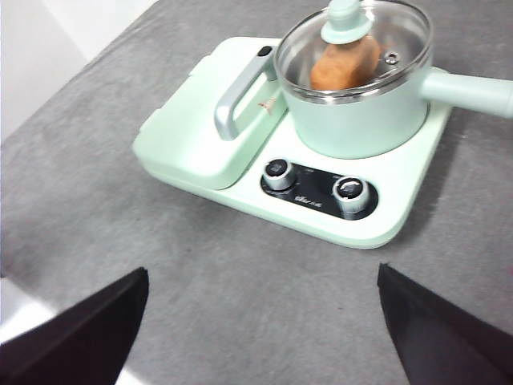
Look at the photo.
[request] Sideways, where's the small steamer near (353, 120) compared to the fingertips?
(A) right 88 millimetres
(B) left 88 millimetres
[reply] A
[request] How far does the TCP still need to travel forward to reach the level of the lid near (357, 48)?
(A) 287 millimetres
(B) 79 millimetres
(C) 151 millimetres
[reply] A
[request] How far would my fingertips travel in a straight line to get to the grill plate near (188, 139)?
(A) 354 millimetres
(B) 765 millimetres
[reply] A
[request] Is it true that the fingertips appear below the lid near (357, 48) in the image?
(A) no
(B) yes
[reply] B
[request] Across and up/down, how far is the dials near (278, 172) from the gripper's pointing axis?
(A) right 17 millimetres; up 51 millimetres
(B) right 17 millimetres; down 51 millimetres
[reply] B
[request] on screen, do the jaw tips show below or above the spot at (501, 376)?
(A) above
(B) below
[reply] A
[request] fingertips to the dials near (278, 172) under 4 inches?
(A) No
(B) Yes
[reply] A
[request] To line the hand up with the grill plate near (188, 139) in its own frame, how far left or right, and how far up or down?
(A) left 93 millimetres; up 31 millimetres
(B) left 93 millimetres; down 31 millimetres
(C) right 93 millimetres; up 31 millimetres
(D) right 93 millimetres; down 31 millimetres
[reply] B
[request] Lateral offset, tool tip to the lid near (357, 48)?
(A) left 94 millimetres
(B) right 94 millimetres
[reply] B
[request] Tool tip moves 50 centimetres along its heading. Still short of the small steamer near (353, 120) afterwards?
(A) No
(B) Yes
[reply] A
